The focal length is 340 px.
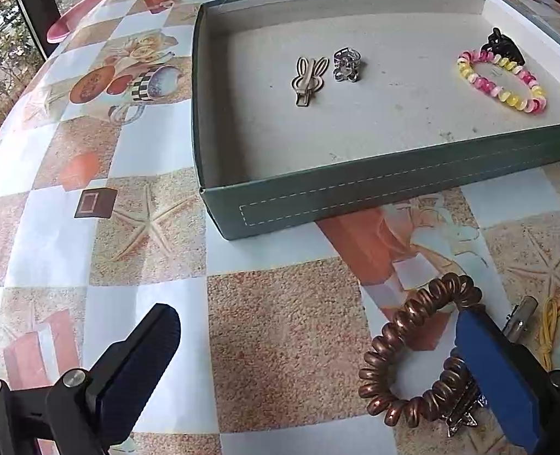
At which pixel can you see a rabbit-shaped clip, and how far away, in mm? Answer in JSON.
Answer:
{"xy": [307, 80], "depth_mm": 197}

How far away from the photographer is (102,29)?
0.977 feet

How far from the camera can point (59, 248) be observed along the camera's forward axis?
15.3 centimetres

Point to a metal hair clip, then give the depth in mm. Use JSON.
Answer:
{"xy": [519, 318], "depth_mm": 105}

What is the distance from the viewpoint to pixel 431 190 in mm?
149

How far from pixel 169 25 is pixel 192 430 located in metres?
0.335

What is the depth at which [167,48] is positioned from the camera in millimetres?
255

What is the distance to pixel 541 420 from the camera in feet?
0.157

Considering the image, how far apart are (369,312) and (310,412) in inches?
1.79

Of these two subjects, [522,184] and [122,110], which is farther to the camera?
[122,110]

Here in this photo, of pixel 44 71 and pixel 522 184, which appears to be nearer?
pixel 522 184

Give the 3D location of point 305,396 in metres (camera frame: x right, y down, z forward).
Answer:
(0.008, 0.062, 0.113)

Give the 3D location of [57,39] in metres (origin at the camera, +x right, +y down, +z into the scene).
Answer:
(-0.633, -0.498, 0.674)

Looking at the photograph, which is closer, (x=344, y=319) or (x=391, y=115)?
(x=344, y=319)

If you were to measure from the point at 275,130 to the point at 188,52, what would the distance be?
5.46 inches

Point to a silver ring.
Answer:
(346,63)

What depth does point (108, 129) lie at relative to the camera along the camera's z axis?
7.83 inches

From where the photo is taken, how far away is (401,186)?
0.458 ft

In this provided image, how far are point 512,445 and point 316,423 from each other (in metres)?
0.079

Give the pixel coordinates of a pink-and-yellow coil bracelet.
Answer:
(503, 80)

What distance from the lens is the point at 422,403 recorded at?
0.097 metres

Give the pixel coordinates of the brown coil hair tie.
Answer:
(417, 351)
